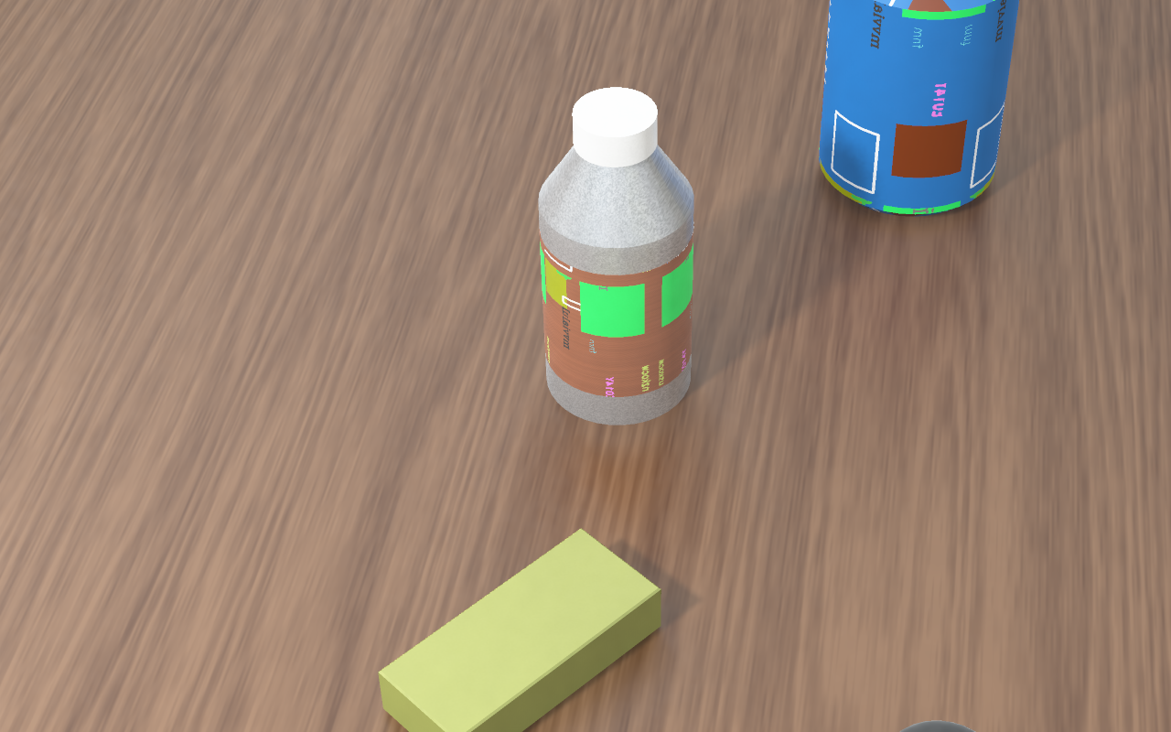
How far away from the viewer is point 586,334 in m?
0.766

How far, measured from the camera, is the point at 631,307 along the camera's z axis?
2.475 ft

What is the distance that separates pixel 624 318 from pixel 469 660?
0.146 metres

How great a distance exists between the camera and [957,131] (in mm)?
849

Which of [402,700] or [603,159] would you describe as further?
[603,159]

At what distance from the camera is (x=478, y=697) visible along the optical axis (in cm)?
67.3

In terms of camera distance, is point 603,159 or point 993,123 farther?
point 993,123

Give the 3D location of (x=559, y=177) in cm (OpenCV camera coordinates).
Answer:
(-0.9, -6.8, 74.5)

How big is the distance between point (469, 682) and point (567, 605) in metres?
0.045

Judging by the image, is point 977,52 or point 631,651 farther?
point 977,52

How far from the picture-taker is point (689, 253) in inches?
29.93

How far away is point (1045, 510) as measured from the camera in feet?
2.484

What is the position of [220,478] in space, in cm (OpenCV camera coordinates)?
(-13.8, 4.2, 77.8)

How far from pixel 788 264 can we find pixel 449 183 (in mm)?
156

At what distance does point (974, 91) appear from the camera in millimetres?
839

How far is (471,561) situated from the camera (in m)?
0.745

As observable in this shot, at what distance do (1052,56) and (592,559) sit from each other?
1.296ft

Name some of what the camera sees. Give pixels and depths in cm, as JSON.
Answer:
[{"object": "bottle", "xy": [617, 265], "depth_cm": 74.0}]
